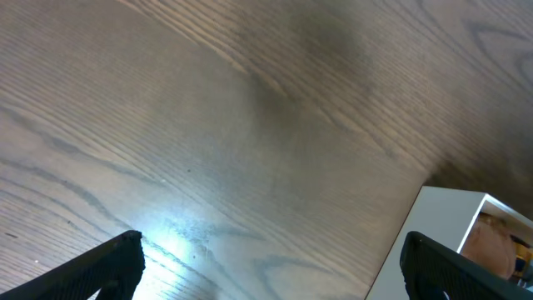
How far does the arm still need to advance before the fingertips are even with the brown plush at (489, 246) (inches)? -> 6.3 in.
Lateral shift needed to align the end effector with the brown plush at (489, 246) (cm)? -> Right: 25.6 cm.
